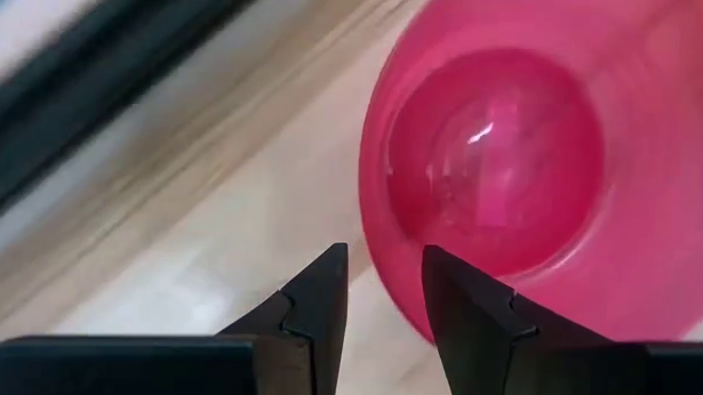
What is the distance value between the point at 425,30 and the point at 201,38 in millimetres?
76

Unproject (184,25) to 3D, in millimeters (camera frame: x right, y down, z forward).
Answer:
(-53, -54, 118)

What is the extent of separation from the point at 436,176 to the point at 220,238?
0.082m

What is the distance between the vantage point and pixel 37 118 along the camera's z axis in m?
0.116

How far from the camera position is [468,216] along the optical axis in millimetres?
141

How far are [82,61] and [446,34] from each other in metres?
0.120

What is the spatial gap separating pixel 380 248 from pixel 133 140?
9.4 centimetres

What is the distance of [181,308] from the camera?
132 millimetres

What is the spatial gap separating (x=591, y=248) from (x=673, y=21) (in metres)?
0.092

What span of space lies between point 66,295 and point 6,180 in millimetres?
42

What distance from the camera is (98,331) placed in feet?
0.423

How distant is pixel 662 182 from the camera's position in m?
0.148

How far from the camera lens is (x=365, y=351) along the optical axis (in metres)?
0.144

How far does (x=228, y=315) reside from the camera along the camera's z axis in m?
0.134

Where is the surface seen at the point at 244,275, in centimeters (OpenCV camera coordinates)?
(-3.9, 2.8, 13.4)

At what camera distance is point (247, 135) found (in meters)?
0.129

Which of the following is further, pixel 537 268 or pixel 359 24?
pixel 537 268

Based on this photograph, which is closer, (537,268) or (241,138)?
(241,138)

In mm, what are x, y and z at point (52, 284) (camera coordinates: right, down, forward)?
(-103, 30, 127)

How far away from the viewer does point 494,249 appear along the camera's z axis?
0.145 m
